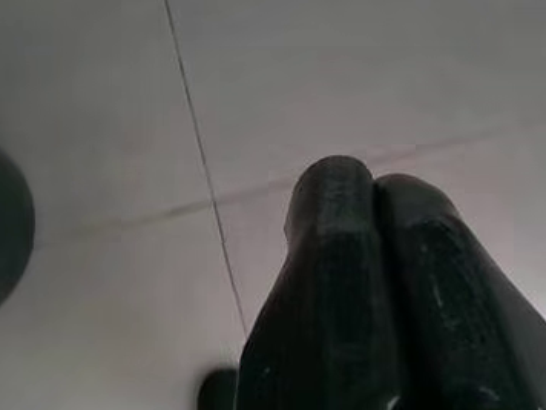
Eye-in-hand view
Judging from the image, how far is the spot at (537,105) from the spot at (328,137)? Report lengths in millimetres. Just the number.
232
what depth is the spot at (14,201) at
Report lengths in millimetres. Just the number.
650
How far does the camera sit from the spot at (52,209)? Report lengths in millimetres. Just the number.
690
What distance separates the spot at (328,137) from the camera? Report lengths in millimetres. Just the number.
674
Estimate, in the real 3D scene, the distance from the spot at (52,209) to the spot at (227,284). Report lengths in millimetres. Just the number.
207
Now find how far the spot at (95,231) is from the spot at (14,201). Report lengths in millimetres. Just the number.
84
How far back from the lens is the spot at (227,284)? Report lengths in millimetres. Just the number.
655
